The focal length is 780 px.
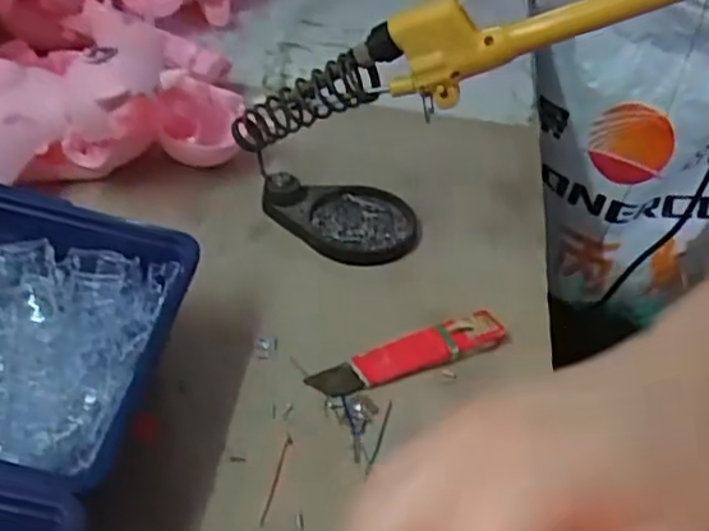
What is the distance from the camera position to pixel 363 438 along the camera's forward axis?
35.2 centimetres

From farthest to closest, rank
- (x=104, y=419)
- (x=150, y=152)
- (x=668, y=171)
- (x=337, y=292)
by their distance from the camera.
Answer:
1. (x=668, y=171)
2. (x=150, y=152)
3. (x=337, y=292)
4. (x=104, y=419)

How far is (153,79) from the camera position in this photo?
42.9 centimetres

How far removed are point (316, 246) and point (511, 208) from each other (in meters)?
0.135

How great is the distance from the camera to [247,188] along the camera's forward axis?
48.4 centimetres

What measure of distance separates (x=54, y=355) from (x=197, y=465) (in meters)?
0.080

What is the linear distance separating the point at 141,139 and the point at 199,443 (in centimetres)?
22.3

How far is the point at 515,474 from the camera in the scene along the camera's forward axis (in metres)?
0.169

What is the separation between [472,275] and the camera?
0.452 meters

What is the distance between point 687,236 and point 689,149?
0.124 m

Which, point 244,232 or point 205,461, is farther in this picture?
point 244,232

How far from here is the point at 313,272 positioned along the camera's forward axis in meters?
0.439

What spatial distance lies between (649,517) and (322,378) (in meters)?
0.223

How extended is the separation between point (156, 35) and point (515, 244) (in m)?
0.249

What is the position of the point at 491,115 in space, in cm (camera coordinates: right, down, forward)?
(10.6, -11.7, 60.6)

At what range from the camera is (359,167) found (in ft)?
1.607

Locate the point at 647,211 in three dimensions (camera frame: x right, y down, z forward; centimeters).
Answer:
(31.1, -5.8, 82.6)

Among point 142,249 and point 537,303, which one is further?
point 537,303

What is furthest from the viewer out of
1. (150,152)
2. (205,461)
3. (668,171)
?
(668,171)

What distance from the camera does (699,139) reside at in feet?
2.571

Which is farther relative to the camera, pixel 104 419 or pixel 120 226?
pixel 120 226

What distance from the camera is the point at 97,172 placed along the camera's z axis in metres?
0.468

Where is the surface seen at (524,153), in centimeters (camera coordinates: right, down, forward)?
(11.6, -7.7, 53.4)
